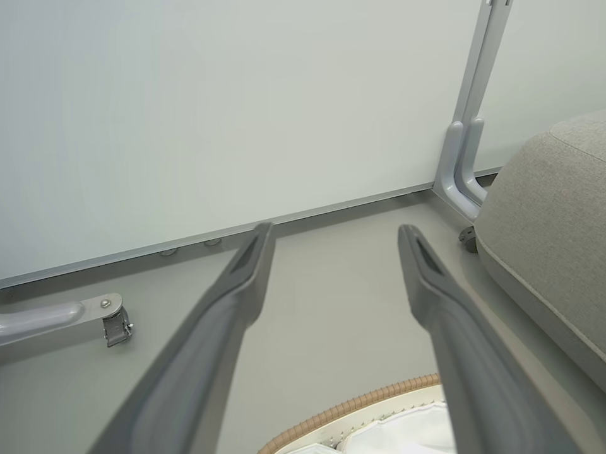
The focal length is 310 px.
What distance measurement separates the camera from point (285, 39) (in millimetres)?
459

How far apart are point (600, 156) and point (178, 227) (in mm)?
668

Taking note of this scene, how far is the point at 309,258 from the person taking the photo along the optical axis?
67.6cm

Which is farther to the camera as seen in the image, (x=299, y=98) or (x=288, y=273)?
(x=288, y=273)

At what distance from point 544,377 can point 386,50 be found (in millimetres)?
604

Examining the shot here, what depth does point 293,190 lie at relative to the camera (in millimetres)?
633

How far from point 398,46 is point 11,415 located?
2.767ft

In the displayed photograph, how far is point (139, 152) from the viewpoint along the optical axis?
497 mm

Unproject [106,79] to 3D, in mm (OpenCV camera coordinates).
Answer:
(-265, -200, 425)

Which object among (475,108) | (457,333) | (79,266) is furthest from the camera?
(475,108)

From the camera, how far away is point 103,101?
0.440 m

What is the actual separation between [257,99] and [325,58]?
5.08 inches

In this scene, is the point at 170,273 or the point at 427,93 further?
the point at 170,273

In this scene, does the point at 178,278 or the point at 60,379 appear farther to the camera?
the point at 178,278

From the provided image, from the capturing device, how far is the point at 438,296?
0.074 m

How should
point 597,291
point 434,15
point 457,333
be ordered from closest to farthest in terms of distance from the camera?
point 457,333
point 597,291
point 434,15

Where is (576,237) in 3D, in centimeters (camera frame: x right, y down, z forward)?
(35.5, 1.4, 36.9)

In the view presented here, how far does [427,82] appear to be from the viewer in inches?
22.79

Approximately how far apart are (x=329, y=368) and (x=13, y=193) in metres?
0.549

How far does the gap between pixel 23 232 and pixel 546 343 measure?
89.5 centimetres

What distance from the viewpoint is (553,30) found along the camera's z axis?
59.0 cm

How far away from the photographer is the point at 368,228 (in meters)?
0.738

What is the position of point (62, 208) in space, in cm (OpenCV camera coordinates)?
(-38.3, -3.0, 51.3)
